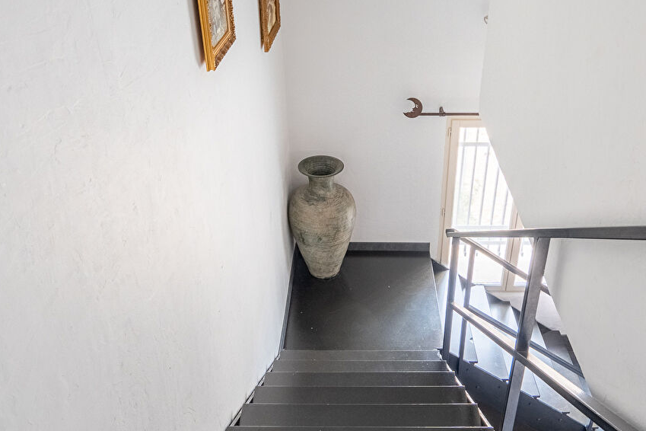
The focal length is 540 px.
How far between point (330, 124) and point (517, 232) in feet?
8.27

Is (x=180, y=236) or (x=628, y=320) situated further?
(x=180, y=236)

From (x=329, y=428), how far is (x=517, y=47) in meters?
1.58

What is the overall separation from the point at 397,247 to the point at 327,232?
37.2 inches

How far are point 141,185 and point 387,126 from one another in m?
3.07

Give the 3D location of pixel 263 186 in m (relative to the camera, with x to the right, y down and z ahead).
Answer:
(-0.31, -0.17, 3.05)

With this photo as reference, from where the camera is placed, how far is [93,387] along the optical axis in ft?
3.63

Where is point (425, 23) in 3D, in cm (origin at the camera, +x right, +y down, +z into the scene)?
(74, -137, 371)

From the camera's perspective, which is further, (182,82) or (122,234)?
(182,82)

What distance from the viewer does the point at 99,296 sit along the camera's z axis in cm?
111

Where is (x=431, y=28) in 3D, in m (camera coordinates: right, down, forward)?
(0.78, -1.34, 3.72)

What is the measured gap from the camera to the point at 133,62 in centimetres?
123

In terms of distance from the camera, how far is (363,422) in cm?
199

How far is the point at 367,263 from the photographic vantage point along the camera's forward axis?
462cm

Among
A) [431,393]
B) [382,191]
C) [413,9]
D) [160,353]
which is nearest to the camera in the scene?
[160,353]

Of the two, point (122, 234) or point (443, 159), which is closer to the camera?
point (122, 234)

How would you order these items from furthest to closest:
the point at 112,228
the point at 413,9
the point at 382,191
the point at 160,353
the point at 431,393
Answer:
the point at 382,191, the point at 413,9, the point at 431,393, the point at 160,353, the point at 112,228

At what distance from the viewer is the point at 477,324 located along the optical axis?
231 cm

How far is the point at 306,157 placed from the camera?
14.2ft

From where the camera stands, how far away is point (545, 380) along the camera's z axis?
1.41 meters

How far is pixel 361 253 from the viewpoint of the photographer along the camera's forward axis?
474 centimetres

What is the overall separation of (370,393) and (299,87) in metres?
2.43

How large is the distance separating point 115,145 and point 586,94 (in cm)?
117
